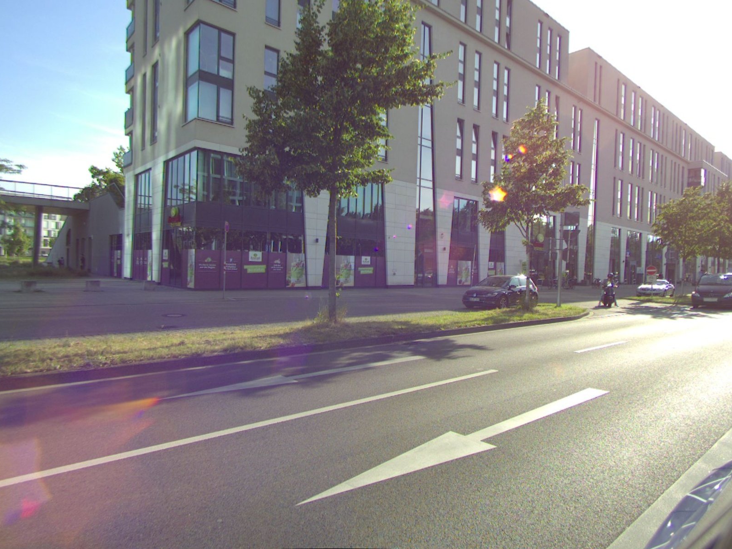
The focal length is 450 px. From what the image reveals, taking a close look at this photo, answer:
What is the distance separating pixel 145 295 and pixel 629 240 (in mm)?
60149

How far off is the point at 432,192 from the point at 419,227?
269 cm

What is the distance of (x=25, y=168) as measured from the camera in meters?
31.5

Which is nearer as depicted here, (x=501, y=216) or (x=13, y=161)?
(x=501, y=216)

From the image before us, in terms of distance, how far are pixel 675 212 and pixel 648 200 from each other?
39.9m

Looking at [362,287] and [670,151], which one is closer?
[362,287]

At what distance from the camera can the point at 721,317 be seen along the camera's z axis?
58.3 ft

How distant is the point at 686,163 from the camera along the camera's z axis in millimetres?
77019

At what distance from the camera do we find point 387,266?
101ft

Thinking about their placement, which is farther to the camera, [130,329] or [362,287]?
[362,287]

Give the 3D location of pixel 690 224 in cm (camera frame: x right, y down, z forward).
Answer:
(2112, -313, 3112)

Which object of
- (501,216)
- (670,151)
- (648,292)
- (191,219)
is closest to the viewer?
(501,216)

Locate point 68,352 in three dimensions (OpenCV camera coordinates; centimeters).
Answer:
(-452, 114, 662)

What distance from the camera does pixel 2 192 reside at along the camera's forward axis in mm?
34860

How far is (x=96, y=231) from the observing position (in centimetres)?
3663

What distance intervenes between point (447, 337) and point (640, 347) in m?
3.90

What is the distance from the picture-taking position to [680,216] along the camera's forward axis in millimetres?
29942

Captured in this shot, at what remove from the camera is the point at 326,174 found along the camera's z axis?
10228mm

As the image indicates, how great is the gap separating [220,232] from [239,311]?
27.9ft

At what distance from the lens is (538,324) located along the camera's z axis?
559 inches

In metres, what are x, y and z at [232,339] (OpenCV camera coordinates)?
(-2.50, 1.16, 8.36)

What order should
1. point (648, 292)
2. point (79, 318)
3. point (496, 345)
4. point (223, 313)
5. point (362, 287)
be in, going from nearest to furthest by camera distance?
point (496, 345) < point (79, 318) < point (223, 313) < point (362, 287) < point (648, 292)

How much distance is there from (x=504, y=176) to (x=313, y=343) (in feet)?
40.7
